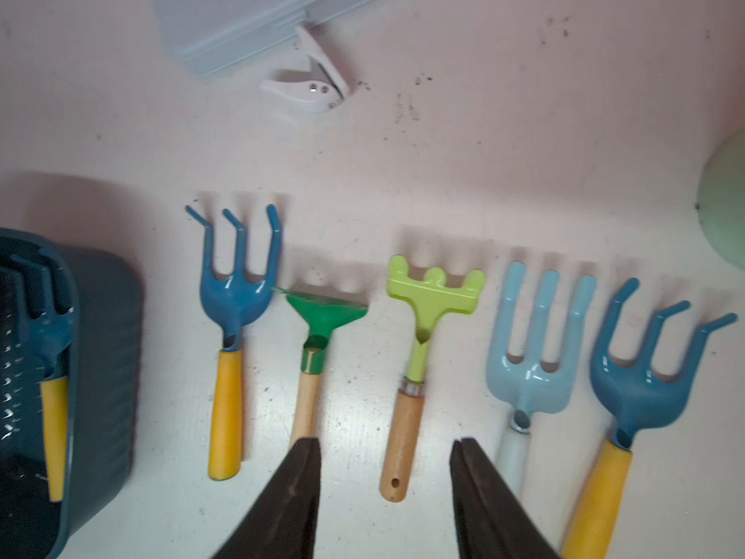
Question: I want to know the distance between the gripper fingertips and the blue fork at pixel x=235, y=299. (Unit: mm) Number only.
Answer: 221

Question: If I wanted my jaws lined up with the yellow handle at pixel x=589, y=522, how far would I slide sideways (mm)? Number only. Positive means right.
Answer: +146

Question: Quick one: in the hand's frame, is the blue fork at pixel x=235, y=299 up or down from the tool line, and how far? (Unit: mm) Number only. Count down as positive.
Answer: +46

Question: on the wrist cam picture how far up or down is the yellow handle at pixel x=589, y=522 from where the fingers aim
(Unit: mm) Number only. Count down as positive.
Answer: +169

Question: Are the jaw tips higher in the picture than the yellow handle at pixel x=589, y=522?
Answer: yes

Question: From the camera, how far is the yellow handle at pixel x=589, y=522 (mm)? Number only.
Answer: 234

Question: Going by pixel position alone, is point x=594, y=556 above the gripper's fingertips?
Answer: no

